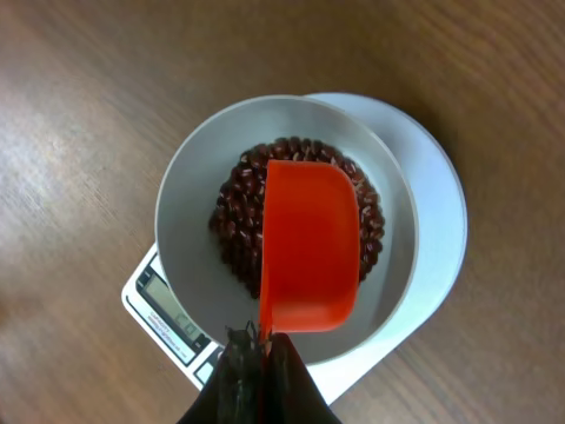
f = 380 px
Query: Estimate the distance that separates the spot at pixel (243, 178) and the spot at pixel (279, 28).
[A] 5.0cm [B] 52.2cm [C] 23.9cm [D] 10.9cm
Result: D
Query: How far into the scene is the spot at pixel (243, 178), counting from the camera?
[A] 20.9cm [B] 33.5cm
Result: A
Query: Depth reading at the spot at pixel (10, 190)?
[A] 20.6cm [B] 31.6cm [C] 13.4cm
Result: B
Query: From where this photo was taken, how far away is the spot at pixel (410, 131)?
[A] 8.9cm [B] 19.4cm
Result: B
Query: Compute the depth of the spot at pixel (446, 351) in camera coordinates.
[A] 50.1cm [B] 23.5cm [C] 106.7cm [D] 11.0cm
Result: B
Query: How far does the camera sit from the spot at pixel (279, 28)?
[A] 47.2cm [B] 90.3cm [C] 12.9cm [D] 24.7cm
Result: D
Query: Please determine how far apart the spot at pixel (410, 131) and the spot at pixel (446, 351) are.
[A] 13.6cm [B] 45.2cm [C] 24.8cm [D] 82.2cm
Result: A
